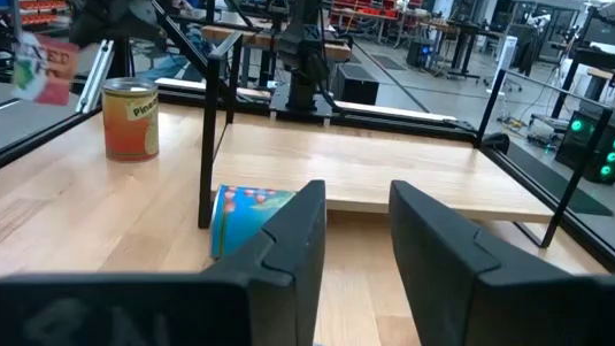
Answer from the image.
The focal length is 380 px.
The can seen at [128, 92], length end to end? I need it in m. I'd say 0.110 metres.
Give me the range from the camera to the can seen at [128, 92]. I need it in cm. The depth is 45.8 centimetres.
